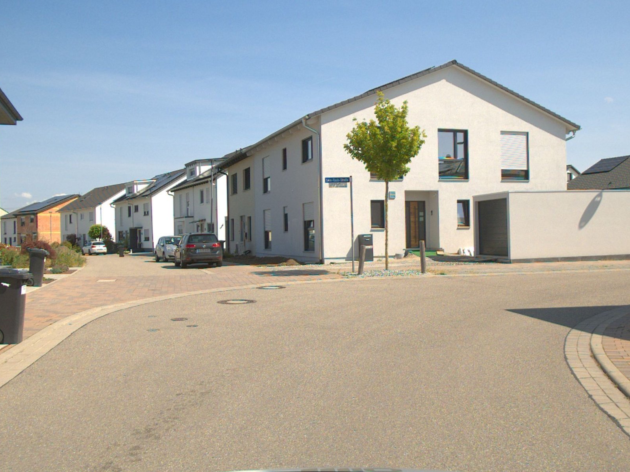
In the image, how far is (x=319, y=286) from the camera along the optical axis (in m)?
16.4

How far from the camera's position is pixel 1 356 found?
7.55 meters

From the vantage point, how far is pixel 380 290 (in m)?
15.5

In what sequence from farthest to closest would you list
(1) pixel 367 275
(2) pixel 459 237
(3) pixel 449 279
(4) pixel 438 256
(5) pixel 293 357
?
(2) pixel 459 237
(4) pixel 438 256
(1) pixel 367 275
(3) pixel 449 279
(5) pixel 293 357

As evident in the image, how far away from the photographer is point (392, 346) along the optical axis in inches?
329

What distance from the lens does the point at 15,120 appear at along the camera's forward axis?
1029 inches

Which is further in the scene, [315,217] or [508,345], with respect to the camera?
[315,217]

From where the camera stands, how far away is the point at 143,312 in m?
11.9

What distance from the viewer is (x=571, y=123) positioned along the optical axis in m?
30.9

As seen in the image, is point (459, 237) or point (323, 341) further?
point (459, 237)

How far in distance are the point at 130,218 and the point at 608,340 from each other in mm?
72910

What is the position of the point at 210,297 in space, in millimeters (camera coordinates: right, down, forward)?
(-2356, 1318, 14406)

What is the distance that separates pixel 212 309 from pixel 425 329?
446 cm

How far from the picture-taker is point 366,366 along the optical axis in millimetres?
7139

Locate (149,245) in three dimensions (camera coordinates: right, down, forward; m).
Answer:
(-18.53, 0.97, 71.18)

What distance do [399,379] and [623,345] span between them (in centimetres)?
360

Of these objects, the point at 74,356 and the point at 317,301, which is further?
the point at 317,301

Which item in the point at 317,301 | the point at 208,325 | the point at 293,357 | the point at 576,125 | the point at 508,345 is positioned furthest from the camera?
the point at 576,125

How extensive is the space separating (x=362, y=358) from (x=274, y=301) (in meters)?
6.17

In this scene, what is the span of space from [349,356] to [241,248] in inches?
1206

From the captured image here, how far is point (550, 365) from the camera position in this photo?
7233 mm

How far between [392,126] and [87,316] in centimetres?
1076

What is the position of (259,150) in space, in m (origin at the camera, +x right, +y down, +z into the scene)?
(-3.04, -4.50, 35.02)
